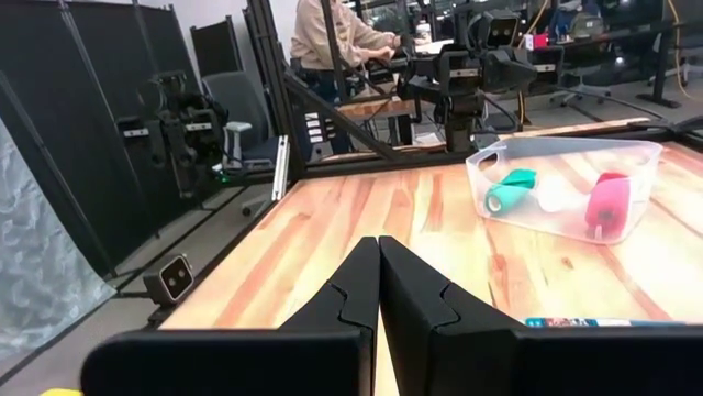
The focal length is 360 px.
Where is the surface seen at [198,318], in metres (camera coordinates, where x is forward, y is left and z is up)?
(0.404, 0.173, -0.140)

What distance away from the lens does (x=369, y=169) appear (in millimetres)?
776

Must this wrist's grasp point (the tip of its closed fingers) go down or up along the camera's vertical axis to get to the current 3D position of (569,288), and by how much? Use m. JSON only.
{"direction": "down", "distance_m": 0.070}

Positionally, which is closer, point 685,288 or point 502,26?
point 685,288

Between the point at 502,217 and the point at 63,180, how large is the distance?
8.777 feet

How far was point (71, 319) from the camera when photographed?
200.4cm

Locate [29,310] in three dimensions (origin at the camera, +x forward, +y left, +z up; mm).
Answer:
(1859, 1691, -607)

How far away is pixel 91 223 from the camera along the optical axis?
2.38 meters

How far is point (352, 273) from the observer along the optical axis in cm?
7.9

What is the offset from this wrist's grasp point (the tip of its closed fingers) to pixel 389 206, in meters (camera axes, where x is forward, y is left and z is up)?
(0.488, -0.055, 0.001)

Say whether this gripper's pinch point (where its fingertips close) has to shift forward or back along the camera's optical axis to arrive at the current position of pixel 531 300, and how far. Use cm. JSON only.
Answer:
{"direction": "forward", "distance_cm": 22.4}

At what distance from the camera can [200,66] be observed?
3.60m

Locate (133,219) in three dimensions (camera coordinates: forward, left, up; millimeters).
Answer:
(2719, 1662, -184)

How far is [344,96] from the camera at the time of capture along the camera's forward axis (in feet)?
6.25

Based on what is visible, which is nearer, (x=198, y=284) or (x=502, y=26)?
(x=198, y=284)

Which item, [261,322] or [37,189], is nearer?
[261,322]

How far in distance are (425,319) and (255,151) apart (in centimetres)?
256.6

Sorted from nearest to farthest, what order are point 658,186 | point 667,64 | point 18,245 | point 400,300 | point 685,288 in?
point 400,300
point 685,288
point 658,186
point 18,245
point 667,64

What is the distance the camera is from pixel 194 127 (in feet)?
2.31

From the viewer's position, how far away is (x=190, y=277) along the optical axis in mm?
468

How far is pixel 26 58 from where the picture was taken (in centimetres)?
212.5

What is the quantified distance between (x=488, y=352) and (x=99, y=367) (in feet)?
0.14

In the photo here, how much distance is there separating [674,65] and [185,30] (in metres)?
5.33

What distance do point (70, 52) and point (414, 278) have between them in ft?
10.40

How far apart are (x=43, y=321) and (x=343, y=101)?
200.3 cm

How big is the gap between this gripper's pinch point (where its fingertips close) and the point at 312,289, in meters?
0.32

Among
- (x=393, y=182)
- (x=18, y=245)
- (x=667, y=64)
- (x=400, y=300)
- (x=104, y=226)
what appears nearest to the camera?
(x=400, y=300)
